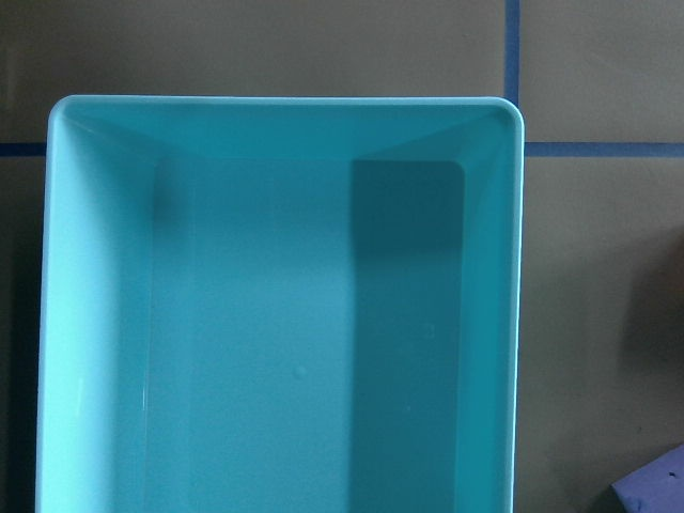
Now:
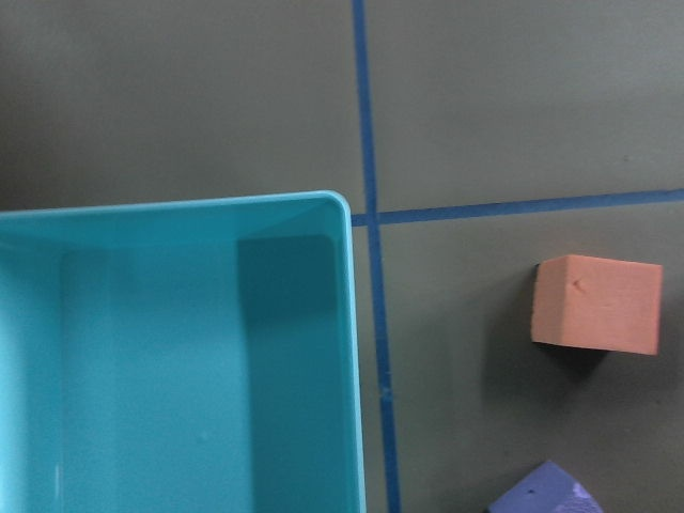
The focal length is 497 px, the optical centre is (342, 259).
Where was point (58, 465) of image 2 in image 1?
[141, 387]
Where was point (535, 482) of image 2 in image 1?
[675, 464]
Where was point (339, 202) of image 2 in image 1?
[515, 114]
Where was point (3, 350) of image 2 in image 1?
[97, 254]
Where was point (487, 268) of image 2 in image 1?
[642, 217]
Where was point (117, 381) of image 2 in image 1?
[209, 303]
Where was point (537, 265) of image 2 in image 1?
out of view
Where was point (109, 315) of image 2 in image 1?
[205, 231]
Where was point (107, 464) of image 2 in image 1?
[193, 391]
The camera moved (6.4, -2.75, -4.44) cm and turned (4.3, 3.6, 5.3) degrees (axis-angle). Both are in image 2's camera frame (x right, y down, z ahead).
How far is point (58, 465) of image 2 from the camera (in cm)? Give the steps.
Match in image 1: (141, 387)
Lens distortion: small
With the camera's turn undone = (141, 387) rotated by (-4.3, -3.6, -5.3) degrees = (114, 452)
Parallax in x = 114 - 58 = 56 px
Pixels from centre = 114 - 342 = -228 px
Depth = (focal length * move right - pixels from centre * move ahead) / parallax = (497 * 6.4 - (-228) * (-4.44)) / 56 = (3180.8 - 1012.32) / 56 = 2168.48 / 56 = 38.7 cm
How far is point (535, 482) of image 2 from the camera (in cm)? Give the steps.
Match in image 1: (675, 464)
Lens distortion: small
With the camera's turn undone = (675, 464) rotated by (-4.3, -3.6, -5.3) degrees = (660, 469)
Parallax in x = 660 - 535 = 125 px
Pixels from centre = 660 - 342 = 318 px
Depth = (focal length * move right - pixels from centre * move ahead) / parallax = (497 * 6.4 - 318 * (-4.44)) / 125 = (3180.8 - (-1411.92)) / 125 = 4592.72 / 125 = 36.7 cm
